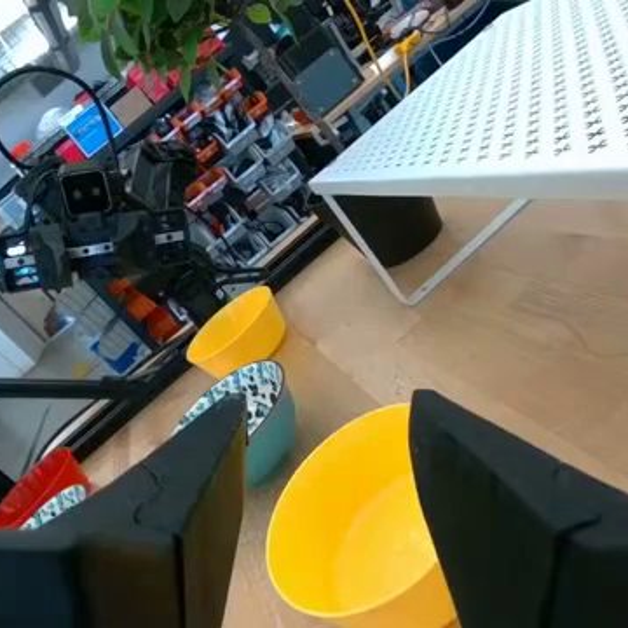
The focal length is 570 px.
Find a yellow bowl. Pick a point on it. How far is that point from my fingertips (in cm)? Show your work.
Where the fingertips would meet: at (325, 414), depth ≈ 10.9 cm
Yellow bowl: at (238, 339), depth ≈ 57.5 cm
Forward = object depth - fingertip depth = 57.5 - 10.9 = 46.6 cm
Right of the fingertips ≈ -4.3 cm
Down from the fingertips ≈ 0.3 cm
Total distance = √(forward² + right² + down²) = √(46.6² + (-4.3)² + 0.3²) = 46.8 cm
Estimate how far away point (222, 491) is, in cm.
7.8
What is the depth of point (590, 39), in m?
0.282
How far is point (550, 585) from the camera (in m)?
0.061
